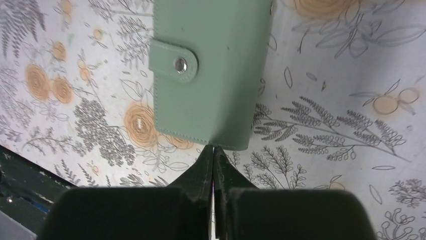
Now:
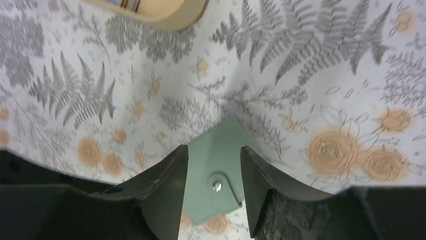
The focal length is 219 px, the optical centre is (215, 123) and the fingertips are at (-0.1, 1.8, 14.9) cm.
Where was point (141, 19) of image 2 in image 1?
out of view
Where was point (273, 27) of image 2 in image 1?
out of view
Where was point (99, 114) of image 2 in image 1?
[31, 29]
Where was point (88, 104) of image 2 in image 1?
[17, 20]
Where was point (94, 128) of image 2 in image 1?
[32, 49]
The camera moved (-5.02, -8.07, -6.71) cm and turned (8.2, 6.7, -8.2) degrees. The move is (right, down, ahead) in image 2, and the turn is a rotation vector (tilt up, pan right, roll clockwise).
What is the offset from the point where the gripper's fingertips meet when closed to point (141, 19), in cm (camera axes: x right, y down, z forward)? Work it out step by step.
In image 1: out of view, so can't triangulate
Depth ≈ 20.4 cm
Right of the camera ≈ -7.0 cm
Down from the camera ≈ -9.8 cm
From the fingertips = (right, down, depth) − fingertips = (-7.0, -9.8, 20.4) − (-0.1, 1.8, 14.9) = (-6.9, -11.6, 5.5) cm
Between the fingers? no
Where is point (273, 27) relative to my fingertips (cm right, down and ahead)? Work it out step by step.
In image 1: out of view, so can't triangulate
Depth ≈ 20.6 cm
Right of the camera ≈ 5.6 cm
Down from the camera ≈ -9.1 cm
From the fingertips = (right, down, depth) − fingertips = (5.6, -9.1, 20.6) − (-0.1, 1.8, 14.9) = (5.7, -10.9, 5.7) cm
Between the fingers? no
